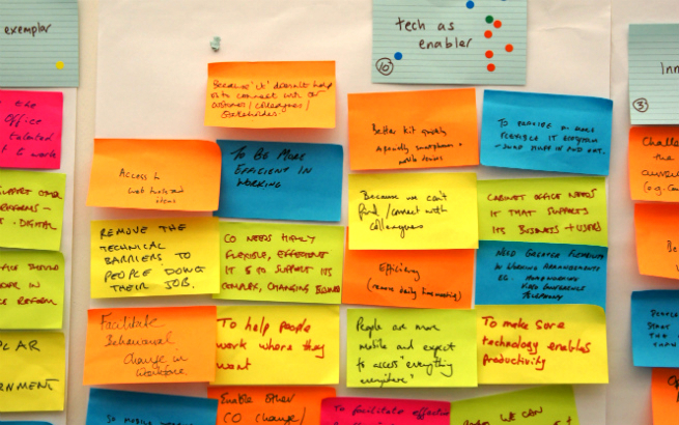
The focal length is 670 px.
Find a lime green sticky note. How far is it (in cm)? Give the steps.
Position in the image: (411, 348)
Edges: (346, 347), (475, 348)
Apparent size = sqrt((475 - 346)^2 + (348 - 347)^2) = 129 px
Physical size ≈ 12.6 cm
Depth = focal length * physical size / apparent size = 670 * 12.6 / 129 = 65.4 cm
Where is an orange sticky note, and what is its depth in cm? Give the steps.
Position in the image: (156, 174)
Edges: (91, 173), (220, 175)
Apparent size = sqrt((220 - 91)^2 + (175 - 173)^2) = 129 px
Physical size ≈ 12.4 cm
Depth = focal length * physical size / apparent size = 670 * 12.4 / 129 = 64.4 cm
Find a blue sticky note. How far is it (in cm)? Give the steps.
Position in the image: (540, 274)
Edges: (476, 272), (605, 275)
Apparent size = sqrt((605 - 476)^2 + (275 - 272)^2) = 129 px
Physical size ≈ 12.7 cm
Depth = focal length * physical size / apparent size = 670 * 12.7 / 129 = 66.0 cm
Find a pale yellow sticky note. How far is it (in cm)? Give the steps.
Position in the image: (541, 344)
Edges: (478, 342), (605, 345)
Apparent size = sqrt((605 - 478)^2 + (345 - 342)^2) = 127 px
Physical size ≈ 12.5 cm
Depth = focal length * physical size / apparent size = 670 * 12.5 / 127 = 65.9 cm
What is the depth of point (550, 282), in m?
0.66
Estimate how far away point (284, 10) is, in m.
0.65
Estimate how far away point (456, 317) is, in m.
0.66
